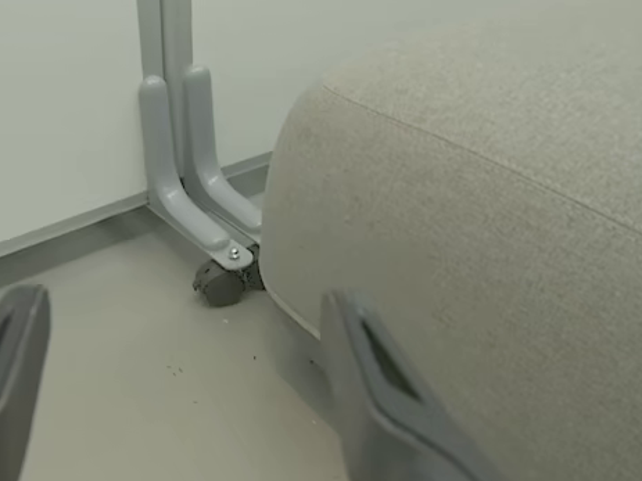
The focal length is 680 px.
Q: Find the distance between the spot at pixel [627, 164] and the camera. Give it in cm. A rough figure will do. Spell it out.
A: Forty-five centimetres
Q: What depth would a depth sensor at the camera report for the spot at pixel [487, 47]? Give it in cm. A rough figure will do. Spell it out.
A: Fifty-nine centimetres
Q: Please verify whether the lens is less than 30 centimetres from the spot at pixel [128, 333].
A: Nope
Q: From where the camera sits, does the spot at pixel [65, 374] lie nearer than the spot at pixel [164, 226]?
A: Yep
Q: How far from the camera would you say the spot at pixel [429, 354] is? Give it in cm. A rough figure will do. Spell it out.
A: Fifty-two centimetres
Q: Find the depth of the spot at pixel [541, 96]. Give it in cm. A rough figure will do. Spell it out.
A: Fifty-two centimetres
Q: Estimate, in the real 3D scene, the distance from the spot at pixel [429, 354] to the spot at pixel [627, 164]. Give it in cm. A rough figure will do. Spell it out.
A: Eighteen centimetres
